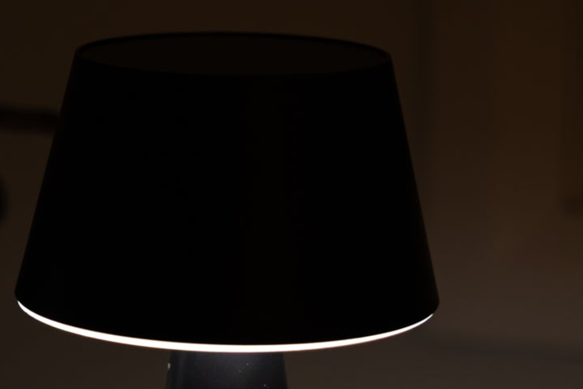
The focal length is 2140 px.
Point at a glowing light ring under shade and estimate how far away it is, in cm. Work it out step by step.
Pixel: (216, 347)
Edges: (19, 304), (425, 322)
Span in the image = √((425 - 19)² + (322 - 304)²) = 406 px
True span ≈ 14.4 cm
Depth = focal length · true span / span in the image = 2140 · 14.4 / 406 = 75.9 cm
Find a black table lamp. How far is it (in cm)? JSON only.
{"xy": [227, 287], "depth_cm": 74.9}
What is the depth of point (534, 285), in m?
1.108
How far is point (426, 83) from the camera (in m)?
1.106
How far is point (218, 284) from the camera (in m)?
0.750
